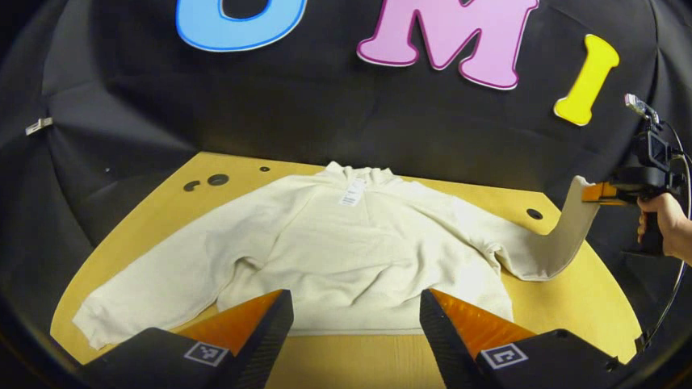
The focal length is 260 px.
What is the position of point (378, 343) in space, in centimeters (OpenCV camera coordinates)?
(3.9, 22.4, 28.7)

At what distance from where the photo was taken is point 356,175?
672 millimetres

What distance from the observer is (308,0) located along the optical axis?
344 mm

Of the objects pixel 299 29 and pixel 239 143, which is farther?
pixel 239 143

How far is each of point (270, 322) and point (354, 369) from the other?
0.753ft

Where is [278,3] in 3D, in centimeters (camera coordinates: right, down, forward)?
(-13.4, -39.7, 34.3)

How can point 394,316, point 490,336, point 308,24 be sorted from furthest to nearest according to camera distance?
point 308,24, point 394,316, point 490,336

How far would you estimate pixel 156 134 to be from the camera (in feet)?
1.994

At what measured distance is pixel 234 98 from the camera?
526mm

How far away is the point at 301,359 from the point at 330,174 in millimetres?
502

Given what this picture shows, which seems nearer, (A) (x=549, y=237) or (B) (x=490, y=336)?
(B) (x=490, y=336)

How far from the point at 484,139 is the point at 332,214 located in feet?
1.362

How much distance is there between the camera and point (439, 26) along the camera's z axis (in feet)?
1.198

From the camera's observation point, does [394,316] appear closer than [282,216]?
Yes

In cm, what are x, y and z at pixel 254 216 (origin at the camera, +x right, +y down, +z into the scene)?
(-18.0, 5.1, 48.8)

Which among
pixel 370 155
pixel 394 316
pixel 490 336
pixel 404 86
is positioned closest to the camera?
pixel 490 336

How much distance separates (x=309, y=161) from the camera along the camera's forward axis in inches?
27.39

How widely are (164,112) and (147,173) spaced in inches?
9.66

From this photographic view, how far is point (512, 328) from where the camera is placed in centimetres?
8.6

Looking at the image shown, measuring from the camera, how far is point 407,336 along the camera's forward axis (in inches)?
11.54

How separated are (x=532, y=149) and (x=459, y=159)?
0.707 ft

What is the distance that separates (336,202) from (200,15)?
1.847 ft

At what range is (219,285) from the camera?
1.056 ft
